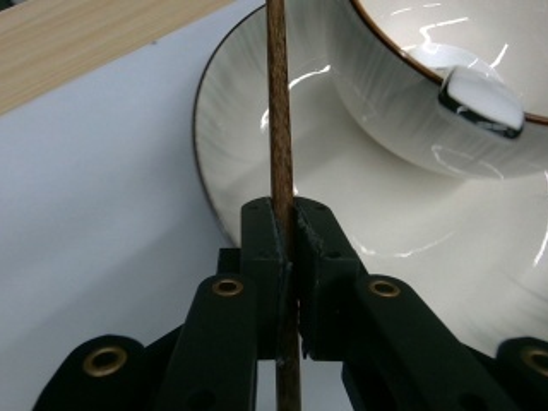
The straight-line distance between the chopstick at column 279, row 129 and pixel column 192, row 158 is 7.0 cm.
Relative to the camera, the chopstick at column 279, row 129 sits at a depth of 10.9 cm.
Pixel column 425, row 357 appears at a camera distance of 5.6 cm.
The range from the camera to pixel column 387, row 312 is 6.6 cm.
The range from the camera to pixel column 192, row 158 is 16.7 cm.
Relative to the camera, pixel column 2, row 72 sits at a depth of 19.8 cm.
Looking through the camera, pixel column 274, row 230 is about 9.0 cm away.
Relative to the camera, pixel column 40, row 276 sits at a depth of 13.7 cm.
